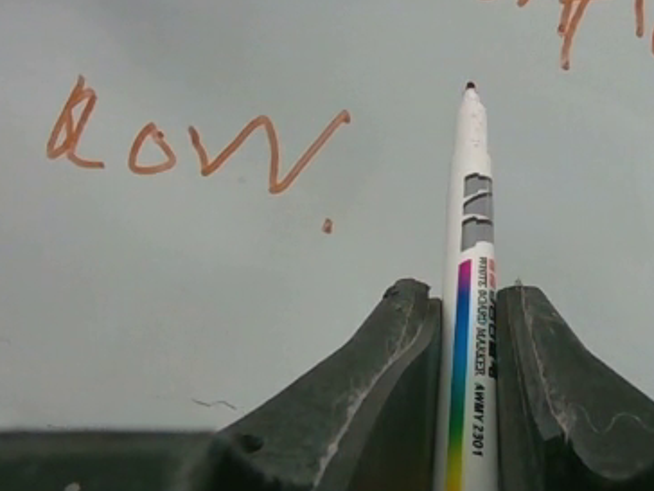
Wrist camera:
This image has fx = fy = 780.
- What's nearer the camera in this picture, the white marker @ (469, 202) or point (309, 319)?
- The white marker @ (469, 202) is the nearer one.
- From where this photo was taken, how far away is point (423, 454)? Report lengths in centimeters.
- Close to 10.4 cm.
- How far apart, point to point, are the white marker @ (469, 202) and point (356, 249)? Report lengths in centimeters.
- Close to 12.5 cm.
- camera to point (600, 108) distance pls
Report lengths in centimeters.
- 25.8 cm from the camera.
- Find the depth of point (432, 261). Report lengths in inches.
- Point (432, 261) sits about 11.0 in away.
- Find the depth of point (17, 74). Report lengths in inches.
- Roughly 11.7 in from the viewpoint.
